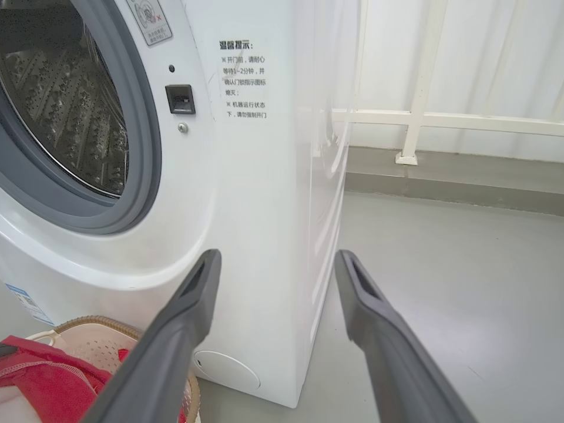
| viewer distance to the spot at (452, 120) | 898 millimeters |
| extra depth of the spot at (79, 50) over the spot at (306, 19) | 345 millimeters |
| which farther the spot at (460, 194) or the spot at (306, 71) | the spot at (460, 194) |
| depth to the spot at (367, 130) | 1030 millimeters |
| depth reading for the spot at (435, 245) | 784 millimeters |
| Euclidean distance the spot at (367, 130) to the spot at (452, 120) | 257 millimeters |
